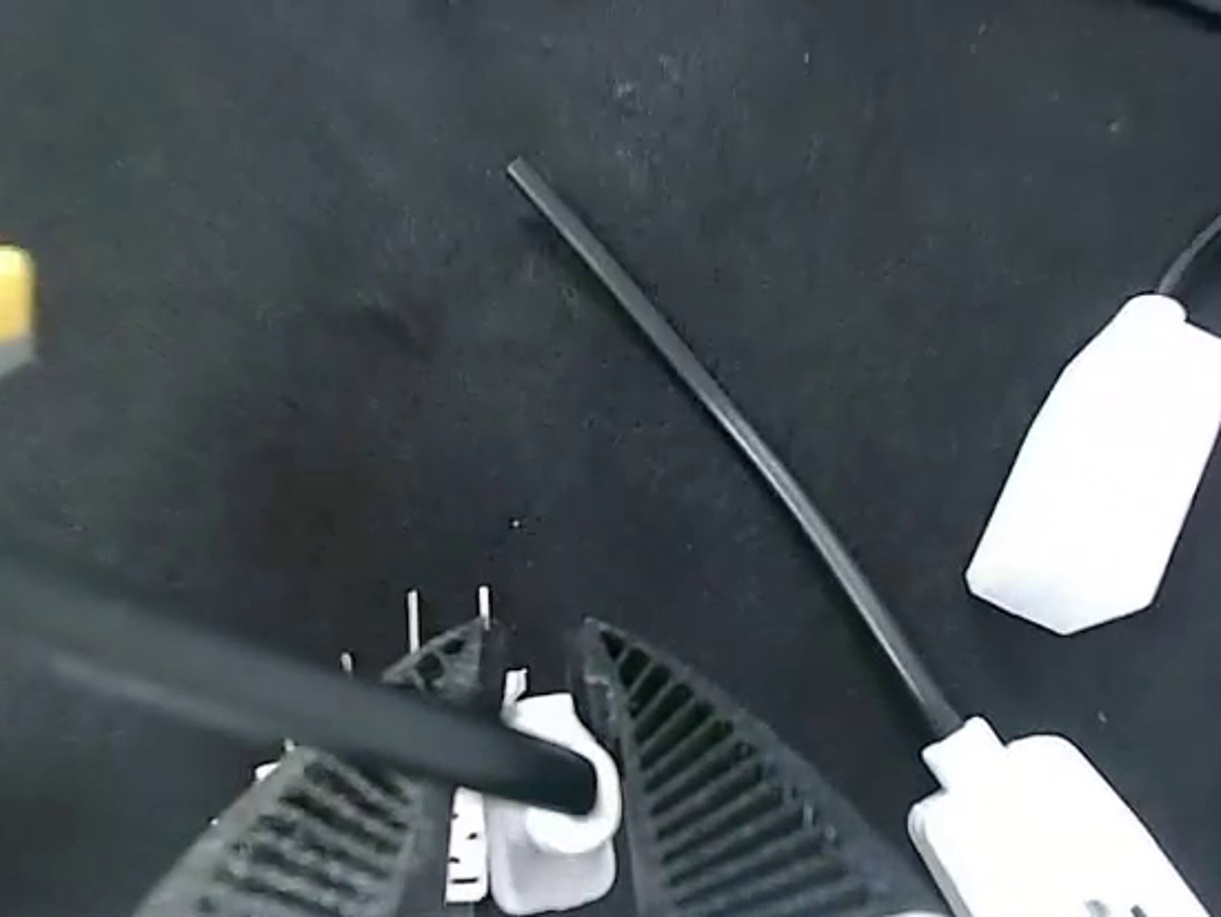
If the plug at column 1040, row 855 were shoved to the right across the picture, would it head toward the middle or the edge?
A: the middle
B: the edge
B
Which side of the photo, top or bottom, should a crop start from so that the corded white block at column 1095, row 500 disappears before the plug?
A: top
B: bottom
A
If the camera pans steadily, which direction, right or left, makes the plug drop out of view soonest?
A: left
B: right
A
If this photo were printed on thin paper and viewed from the back against a light, which side would the corded white block at column 1095, row 500 be on, right or left?
A: left
B: right
A
